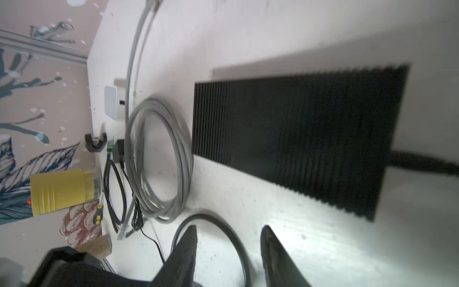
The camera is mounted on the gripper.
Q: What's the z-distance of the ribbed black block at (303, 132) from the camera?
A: 9 centimetres
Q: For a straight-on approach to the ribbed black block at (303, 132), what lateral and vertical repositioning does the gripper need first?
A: right by 4 centimetres, up by 5 centimetres
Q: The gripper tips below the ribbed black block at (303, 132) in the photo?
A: yes
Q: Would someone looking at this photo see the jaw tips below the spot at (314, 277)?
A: no
